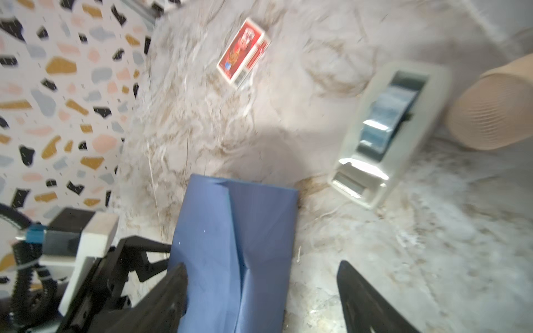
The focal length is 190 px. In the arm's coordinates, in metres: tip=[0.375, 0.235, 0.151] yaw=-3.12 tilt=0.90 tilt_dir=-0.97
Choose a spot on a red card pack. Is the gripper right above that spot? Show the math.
Red card pack: at (243, 53)
Spot straight below the gripper: (331, 241)
Gap right in the picture: about -0.104 m
Gap up in the picture: about 0.261 m
Picture right, in the arm's axes = (cos(yaw), sin(yaw)) = (cos(-3.12), sin(-3.12)) = (-1.000, -0.022)
Picture up, in the arm's axes = (-sin(yaw), cos(yaw)) = (0.022, -1.000)
Move = gap right * picture right + gap up * picture up = -0.104 * (-1.000, -0.022) + 0.261 * (0.022, -1.000) = (0.110, -0.259) m
Goal = tip + move = (0.375, 0.235) + (0.110, -0.259) = (0.485, -0.024) m
Length of the move = sqrt(0.110^2 + (-0.259)^2) = 0.281 m
Lined up (within 0.02 m)? 0.281 >= 0.02, so no
